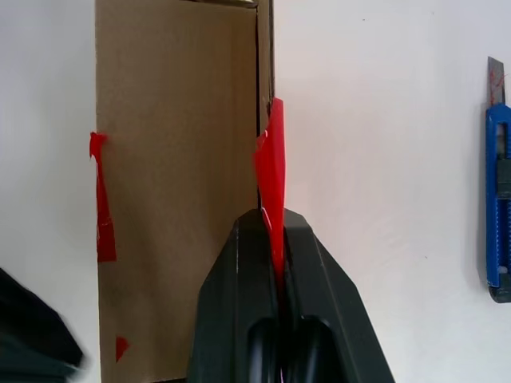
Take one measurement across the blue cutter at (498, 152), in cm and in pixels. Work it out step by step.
True span ~ 15.4 cm
Opposite edges: (498, 61), (498, 302)
Span in pixels = 302 - 61 = 241 px
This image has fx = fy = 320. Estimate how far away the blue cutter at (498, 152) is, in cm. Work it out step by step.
Depth = focal length * true span / span in pixels = 320 * 15.4 / 241 = 20.4 cm
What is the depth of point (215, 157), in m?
0.110
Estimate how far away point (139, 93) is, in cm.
10.6
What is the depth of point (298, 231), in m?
0.072
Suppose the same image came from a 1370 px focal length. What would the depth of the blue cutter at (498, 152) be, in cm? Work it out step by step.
Depth = focal length * true span / span in pixels = 1370 * 15.4 / 241 = 87.5 cm
